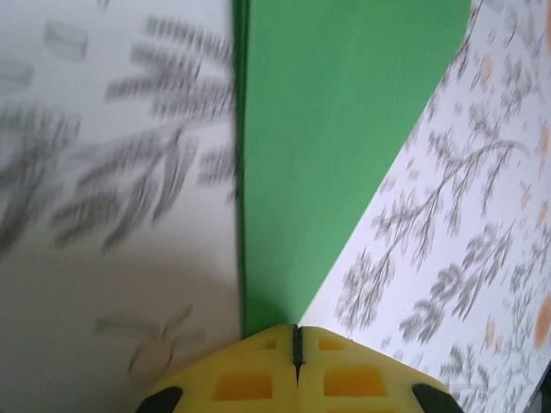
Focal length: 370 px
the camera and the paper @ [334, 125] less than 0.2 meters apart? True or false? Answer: True
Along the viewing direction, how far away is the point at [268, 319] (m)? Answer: About 0.090 meters
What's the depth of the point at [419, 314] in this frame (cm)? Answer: About 13.8 centimeters
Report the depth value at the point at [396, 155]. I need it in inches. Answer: About 4.6 inches
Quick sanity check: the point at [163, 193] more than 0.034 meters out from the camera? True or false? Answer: True
